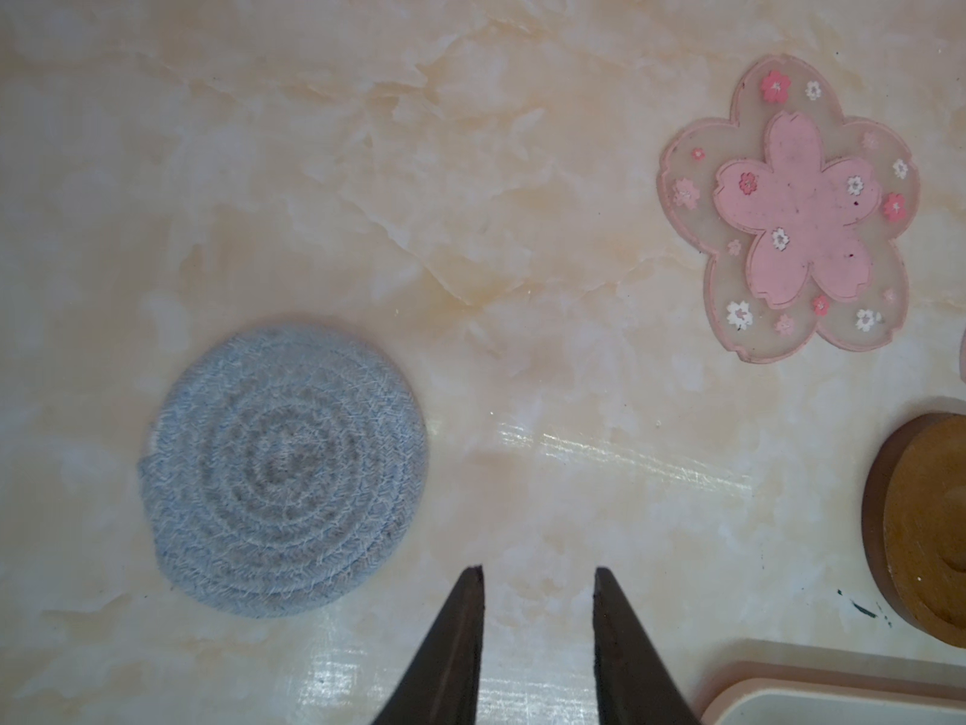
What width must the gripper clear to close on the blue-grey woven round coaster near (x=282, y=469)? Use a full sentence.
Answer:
The blue-grey woven round coaster near (x=282, y=469) is roughly 102 mm across.
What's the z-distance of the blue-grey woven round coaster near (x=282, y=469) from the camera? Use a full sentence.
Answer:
The blue-grey woven round coaster near (x=282, y=469) lies at roughly 160 mm from the camera.
